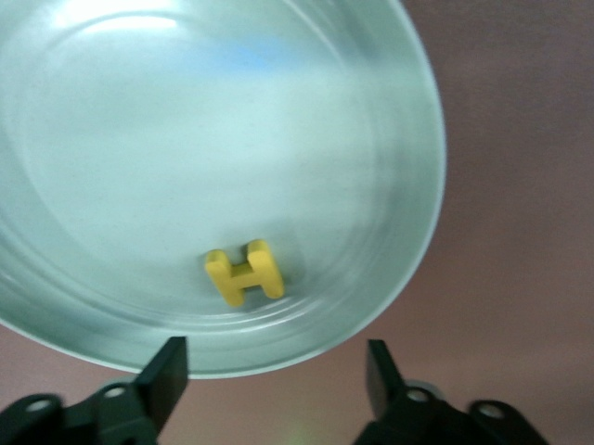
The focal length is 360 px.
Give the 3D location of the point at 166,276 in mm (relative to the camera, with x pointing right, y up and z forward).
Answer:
(-64, -24, 173)

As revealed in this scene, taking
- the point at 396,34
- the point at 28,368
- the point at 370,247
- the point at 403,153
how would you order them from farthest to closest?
1. the point at 28,368
2. the point at 370,247
3. the point at 403,153
4. the point at 396,34

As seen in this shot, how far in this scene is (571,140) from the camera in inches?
5.74

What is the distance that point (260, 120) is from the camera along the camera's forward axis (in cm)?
13.3

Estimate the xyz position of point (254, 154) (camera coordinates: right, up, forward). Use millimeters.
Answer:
(-18, 28, 140)

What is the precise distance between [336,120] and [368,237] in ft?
0.175

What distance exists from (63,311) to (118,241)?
54mm

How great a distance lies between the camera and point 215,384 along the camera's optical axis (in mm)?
234

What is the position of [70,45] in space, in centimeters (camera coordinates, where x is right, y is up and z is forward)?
(-7.5, 5.9, 11.7)

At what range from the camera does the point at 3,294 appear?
16.7cm

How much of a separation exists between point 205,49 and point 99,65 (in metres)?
0.037

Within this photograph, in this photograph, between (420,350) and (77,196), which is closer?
(77,196)

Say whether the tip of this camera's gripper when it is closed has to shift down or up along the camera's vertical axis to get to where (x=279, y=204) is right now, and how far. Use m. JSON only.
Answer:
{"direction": "up", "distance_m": 0.072}

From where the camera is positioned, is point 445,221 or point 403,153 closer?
point 403,153

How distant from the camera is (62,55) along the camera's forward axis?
11.9 cm

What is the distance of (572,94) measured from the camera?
13.5 centimetres

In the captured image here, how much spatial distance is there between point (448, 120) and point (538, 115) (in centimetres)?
3.6

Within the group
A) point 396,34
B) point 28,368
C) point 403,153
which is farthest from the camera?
point 28,368

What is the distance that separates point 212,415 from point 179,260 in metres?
0.149

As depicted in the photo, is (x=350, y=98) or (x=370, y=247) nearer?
(x=350, y=98)

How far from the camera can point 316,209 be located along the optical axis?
15.4cm

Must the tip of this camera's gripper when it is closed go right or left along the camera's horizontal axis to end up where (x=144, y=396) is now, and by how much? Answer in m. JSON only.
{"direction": "left", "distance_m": 0.040}

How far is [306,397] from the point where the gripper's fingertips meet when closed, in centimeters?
10.0

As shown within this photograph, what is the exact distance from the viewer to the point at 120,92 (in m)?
0.126

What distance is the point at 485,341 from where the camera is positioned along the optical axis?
21.8 centimetres

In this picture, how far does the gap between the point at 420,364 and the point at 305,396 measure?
8.0 centimetres

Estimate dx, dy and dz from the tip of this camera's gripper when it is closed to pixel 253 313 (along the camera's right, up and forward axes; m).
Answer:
(-0.013, 0.018, 0.018)
